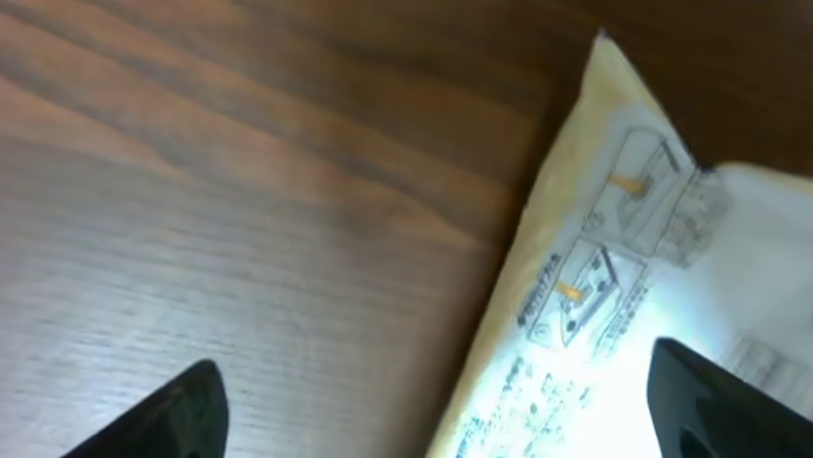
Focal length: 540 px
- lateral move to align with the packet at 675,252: Right 82 millimeters.
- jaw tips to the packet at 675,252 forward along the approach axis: 79 millimeters.
